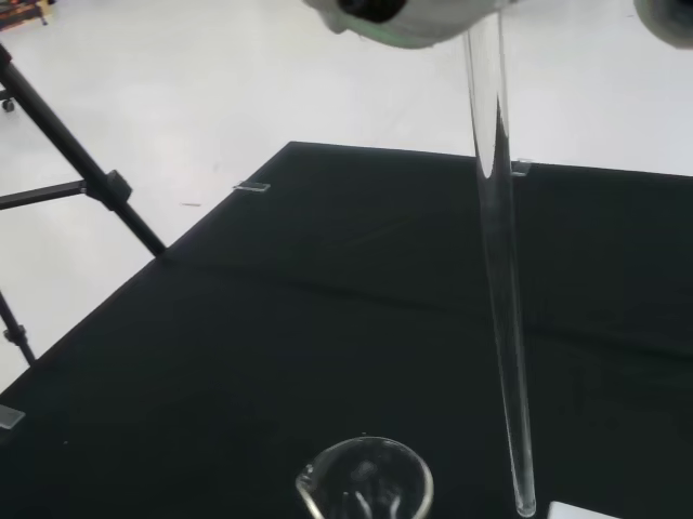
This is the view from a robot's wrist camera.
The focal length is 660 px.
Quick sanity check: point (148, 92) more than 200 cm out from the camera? Yes.
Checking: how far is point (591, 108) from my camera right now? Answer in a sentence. The camera sees point (591, 108) at a depth of 248.0 cm.
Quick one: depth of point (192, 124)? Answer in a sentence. Point (192, 124) appears at a camera distance of 291.4 cm.
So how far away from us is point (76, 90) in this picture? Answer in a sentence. In camera coordinates, point (76, 90) has a depth of 344.4 cm.
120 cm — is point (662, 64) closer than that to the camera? No.
